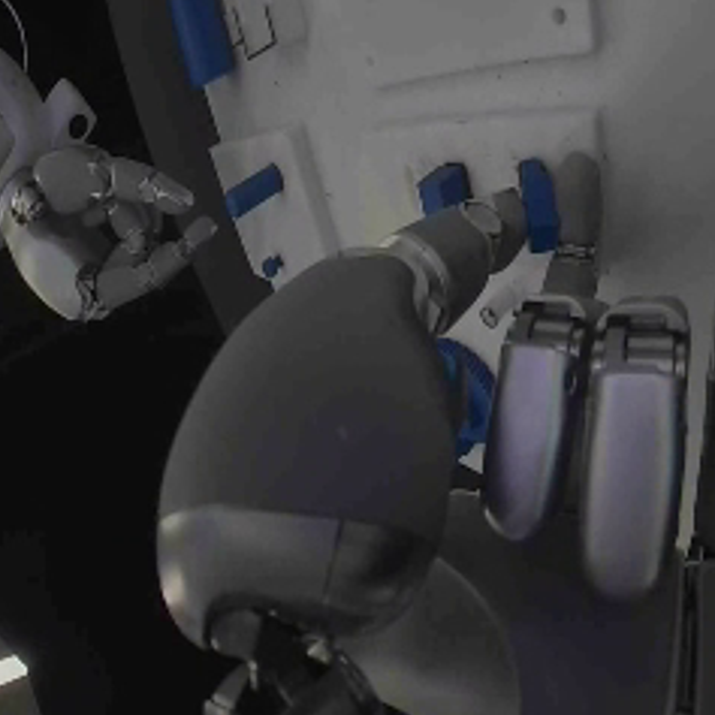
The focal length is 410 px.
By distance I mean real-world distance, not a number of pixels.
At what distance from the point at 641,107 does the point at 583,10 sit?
31 mm

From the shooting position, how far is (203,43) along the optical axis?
242 millimetres

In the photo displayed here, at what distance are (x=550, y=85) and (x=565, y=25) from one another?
22mm

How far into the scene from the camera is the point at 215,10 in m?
0.239

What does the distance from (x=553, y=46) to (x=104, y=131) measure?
0.761 m

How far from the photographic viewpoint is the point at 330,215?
25.6cm

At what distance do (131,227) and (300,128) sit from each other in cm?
17.8

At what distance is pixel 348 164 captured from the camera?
0.718 ft

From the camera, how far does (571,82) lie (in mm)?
108

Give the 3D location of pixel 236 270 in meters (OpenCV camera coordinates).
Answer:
(-0.146, -0.079, 0.491)

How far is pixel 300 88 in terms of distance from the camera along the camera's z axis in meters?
0.221

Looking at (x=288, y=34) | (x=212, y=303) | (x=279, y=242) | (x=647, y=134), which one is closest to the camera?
(x=647, y=134)

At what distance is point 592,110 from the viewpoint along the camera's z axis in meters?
0.104

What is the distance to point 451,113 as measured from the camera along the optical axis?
151 millimetres

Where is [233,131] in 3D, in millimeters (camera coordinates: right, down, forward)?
(-106, -140, 312)

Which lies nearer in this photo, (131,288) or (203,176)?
(131,288)

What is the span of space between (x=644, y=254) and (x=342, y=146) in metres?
0.161

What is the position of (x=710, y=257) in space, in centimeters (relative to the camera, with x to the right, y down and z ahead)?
(11.2, -2.2, 9.8)

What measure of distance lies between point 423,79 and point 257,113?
16.1cm

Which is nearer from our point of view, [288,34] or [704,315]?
[704,315]

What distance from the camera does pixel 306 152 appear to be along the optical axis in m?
0.240

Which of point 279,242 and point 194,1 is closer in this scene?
point 194,1

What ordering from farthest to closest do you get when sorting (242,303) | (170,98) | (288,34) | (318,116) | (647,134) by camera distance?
(242,303), (170,98), (318,116), (288,34), (647,134)
